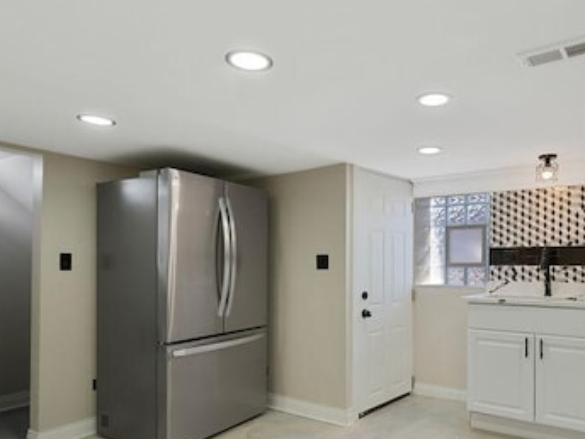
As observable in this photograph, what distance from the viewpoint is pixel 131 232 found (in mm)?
3386

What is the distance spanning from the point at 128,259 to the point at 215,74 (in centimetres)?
182

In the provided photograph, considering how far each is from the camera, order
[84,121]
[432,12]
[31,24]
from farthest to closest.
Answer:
1. [84,121]
2. [31,24]
3. [432,12]

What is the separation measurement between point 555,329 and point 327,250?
1772 mm

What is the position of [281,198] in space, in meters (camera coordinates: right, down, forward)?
(-0.06, -0.17, 4.06)

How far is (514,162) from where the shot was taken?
338 cm

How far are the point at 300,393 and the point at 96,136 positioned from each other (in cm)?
239

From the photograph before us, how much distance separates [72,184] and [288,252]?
163 cm

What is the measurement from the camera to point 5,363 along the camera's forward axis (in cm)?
439

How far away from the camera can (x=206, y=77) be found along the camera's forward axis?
6.72ft

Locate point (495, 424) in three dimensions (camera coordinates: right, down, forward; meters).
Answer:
(1.49, 1.50, 3.11)

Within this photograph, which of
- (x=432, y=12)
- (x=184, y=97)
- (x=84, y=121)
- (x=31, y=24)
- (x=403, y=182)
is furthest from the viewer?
(x=403, y=182)

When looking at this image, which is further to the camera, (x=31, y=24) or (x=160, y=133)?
(x=160, y=133)

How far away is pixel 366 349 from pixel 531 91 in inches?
95.2

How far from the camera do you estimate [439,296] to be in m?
4.12

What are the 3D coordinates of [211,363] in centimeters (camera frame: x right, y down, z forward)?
(-54, 103, 336)

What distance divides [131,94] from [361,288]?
2.16 meters

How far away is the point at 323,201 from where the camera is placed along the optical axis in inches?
148

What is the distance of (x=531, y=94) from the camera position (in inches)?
78.8

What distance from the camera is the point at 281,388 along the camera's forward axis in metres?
3.92

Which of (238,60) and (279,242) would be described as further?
(279,242)

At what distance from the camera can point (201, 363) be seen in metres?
3.29
